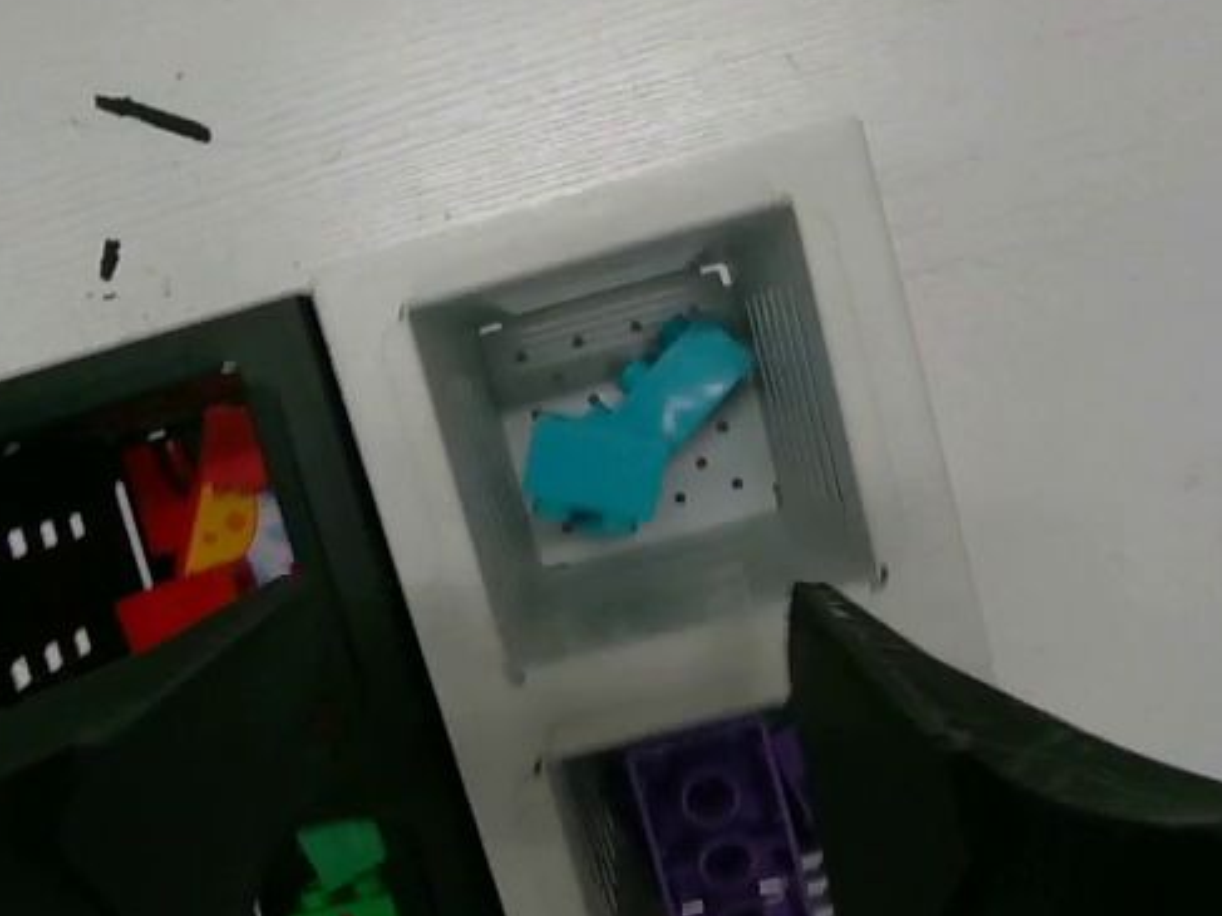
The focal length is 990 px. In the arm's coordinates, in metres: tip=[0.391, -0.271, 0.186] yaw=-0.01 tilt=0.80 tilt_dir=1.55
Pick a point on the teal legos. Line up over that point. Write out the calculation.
Teal legos: at (628, 435)
Spot straight below the gripper: (563, 518)
Error right in the image ≈ 0.018 m
Error up in the image ≈ 0.022 m
Image right, in the arm's axes = (cos(yaw), sin(yaw)) = (cos(-0.01), sin(-0.01)) = (1.000, -0.010)
Image up, in the arm's axes = (-sin(yaw), cos(yaw)) = (0.010, 1.000)
Move = error right · image right + error up · image up = 0.018 · (1.000, -0.010) + 0.022 · (0.010, 1.000) = (0.018, 0.022) m
Target = tip + move = (0.391, -0.271) + (0.018, 0.022) = (0.409, -0.249) m
Distance to move = √(0.018² + 0.022²) = 0.028 m
Lined up before the move (within 0.02 m)? 0.028 ≥ 0.02, so no
